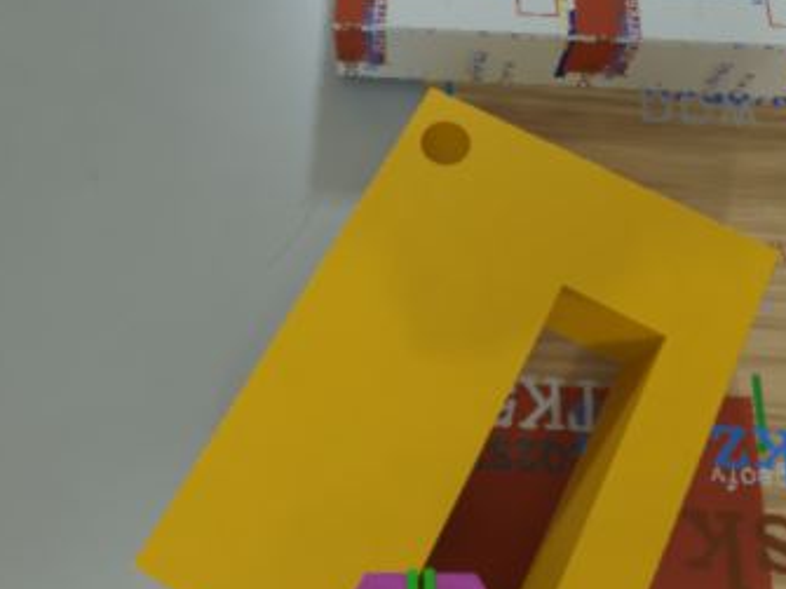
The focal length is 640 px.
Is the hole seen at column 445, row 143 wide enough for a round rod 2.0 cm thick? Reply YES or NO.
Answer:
NO.
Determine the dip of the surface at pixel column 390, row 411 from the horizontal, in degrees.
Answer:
0°.
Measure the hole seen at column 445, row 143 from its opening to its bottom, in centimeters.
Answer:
0.8 cm.
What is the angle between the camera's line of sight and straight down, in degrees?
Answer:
19°.
